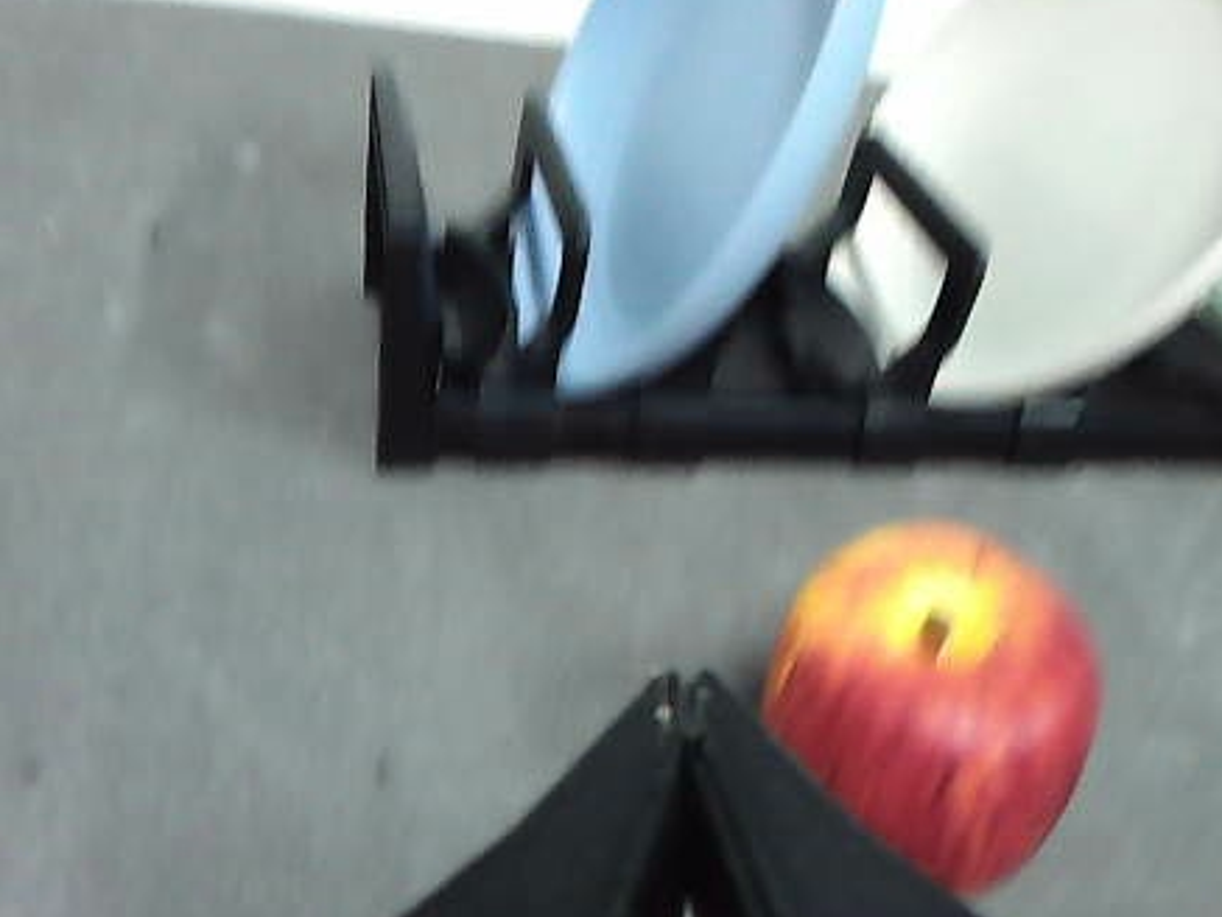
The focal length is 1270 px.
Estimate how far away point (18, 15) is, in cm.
62.7
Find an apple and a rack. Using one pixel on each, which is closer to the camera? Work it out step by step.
Apple: at (932, 677), depth: about 25.9 cm
Rack: at (789, 384), depth: about 45.5 cm
Comparison: 25.9 < 45.5
Answer: apple
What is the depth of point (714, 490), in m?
0.40
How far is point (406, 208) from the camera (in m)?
0.35
